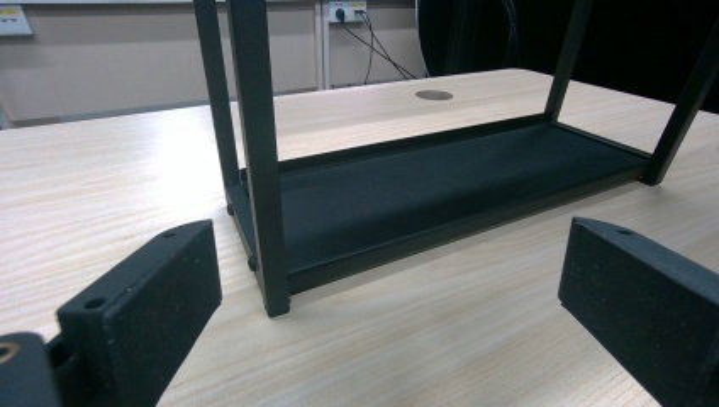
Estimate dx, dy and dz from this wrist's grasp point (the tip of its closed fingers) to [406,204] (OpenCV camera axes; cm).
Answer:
(1.2, -0.7, 5.9)

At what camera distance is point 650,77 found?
0.796 metres

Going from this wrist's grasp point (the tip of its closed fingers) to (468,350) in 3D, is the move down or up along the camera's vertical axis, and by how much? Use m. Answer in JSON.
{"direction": "down", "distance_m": 0.038}

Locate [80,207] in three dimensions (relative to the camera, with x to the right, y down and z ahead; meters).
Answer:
(-0.143, 0.002, 0.187)

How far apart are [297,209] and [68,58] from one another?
126.1 cm

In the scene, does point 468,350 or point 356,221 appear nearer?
point 468,350

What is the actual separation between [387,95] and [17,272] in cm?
31.2

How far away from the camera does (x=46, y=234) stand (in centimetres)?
16.7

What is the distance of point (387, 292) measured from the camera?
5.35 inches

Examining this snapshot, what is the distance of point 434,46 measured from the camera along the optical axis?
1223 mm

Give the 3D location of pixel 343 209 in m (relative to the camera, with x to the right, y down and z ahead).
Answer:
(-0.008, 0.002, 0.169)

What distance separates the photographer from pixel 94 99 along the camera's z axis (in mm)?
1120

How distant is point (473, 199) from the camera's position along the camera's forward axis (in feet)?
0.584

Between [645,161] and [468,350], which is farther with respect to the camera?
[645,161]

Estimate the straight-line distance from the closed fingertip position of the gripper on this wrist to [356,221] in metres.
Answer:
0.049

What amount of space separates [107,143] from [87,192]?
76mm

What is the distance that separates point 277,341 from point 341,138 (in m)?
0.180

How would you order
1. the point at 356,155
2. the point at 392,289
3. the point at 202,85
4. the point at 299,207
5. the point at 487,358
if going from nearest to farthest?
the point at 487,358 < the point at 392,289 < the point at 299,207 < the point at 356,155 < the point at 202,85

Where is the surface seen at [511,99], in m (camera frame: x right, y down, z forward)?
(0.152, -0.106, 0.369)

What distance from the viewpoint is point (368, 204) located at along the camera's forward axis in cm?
17.3

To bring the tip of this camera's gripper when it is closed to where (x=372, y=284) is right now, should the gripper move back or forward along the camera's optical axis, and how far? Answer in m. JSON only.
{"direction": "forward", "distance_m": 0.026}

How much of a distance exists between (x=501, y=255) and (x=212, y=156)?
18.6 centimetres

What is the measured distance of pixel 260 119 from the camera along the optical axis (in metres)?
0.092

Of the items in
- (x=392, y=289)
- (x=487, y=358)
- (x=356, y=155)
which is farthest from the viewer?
(x=356, y=155)

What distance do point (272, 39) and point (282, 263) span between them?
128.8 cm

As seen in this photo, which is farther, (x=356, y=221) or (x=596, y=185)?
(x=596, y=185)

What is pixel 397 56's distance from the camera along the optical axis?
4.808 ft
